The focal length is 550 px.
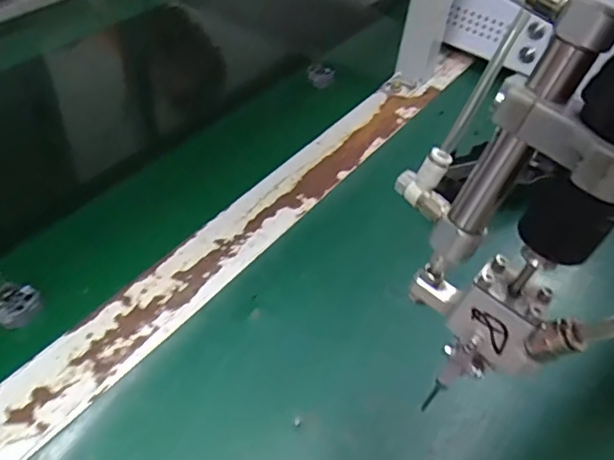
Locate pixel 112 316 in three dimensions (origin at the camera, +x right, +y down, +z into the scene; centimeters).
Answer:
(-11.9, 5.3, 33.5)

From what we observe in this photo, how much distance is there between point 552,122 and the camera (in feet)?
0.49

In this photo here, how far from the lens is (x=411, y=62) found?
0.57 metres

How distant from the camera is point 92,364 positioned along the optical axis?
1.016 feet

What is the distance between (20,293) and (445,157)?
0.28 metres

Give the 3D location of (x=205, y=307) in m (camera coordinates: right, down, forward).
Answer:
(-0.063, 0.048, 0.344)

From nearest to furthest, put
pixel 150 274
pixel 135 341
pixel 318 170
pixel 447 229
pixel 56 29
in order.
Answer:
pixel 447 229, pixel 135 341, pixel 150 274, pixel 318 170, pixel 56 29

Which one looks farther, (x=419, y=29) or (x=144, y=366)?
(x=419, y=29)

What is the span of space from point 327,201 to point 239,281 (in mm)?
106

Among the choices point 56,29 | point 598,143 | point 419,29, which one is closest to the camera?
point 598,143

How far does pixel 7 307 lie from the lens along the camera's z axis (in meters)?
0.34

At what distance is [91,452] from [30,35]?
24.12 inches

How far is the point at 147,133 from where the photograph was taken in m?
0.93

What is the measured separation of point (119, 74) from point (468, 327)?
81.2 centimetres

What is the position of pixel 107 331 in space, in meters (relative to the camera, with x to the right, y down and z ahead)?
(-0.119, 0.061, 0.327)

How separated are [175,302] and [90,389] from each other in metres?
0.07

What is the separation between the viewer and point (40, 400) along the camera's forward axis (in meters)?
0.29

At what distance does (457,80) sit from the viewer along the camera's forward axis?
1.853ft

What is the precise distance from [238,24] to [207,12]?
0.07 meters

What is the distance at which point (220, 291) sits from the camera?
0.36m

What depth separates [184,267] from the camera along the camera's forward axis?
14.48 inches

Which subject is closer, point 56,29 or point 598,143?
point 598,143

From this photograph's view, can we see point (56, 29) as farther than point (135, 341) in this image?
Yes
